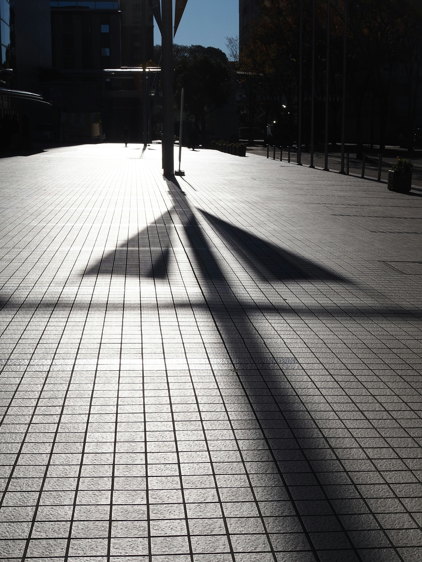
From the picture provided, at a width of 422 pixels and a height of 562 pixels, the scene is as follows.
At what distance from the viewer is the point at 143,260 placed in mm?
8973

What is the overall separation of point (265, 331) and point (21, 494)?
3.05 m

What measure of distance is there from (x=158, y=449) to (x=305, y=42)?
160ft

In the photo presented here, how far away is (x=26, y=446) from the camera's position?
3.70 metres

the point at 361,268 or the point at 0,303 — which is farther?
the point at 361,268

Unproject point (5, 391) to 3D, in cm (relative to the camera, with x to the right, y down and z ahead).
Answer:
(-127, 68, 445)

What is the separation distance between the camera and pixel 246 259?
9.12m

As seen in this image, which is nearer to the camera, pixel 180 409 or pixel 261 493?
pixel 261 493

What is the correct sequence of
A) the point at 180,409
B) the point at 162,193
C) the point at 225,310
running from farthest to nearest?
the point at 162,193 → the point at 225,310 → the point at 180,409

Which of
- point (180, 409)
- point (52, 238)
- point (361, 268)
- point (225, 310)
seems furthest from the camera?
point (52, 238)

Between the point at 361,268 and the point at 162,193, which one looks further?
the point at 162,193

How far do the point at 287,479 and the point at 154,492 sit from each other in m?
0.63

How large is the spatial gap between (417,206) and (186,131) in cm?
5787

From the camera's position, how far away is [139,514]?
3.06 meters

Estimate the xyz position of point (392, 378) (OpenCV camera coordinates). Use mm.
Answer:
(1217, 651, 4815)

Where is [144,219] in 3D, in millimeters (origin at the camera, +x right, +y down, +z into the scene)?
(-1179, -1082, 12677)

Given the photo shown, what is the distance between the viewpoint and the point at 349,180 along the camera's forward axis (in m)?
24.7

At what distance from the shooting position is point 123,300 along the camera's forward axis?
6918 mm

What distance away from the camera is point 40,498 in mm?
3177

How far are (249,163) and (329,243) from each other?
1022 inches

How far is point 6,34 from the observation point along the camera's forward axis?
44.1 metres

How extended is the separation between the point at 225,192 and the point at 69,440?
49.2 ft

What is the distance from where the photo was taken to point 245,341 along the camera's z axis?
18.4 ft
